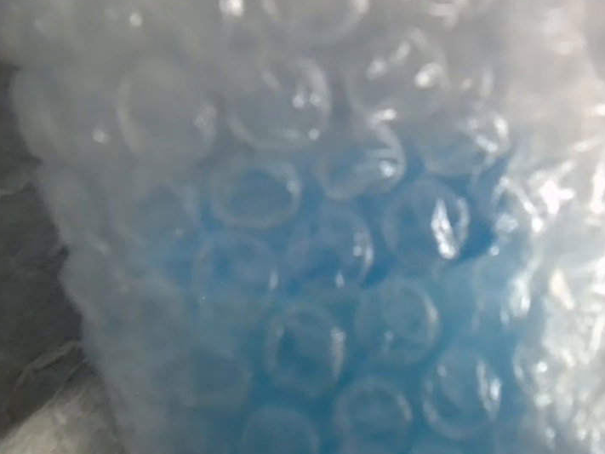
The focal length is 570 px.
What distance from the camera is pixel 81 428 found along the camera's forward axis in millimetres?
126

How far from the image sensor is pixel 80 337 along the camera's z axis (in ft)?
0.40

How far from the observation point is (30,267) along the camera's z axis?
0.12m

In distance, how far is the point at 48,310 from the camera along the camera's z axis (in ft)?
0.39

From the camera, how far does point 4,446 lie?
0.12m
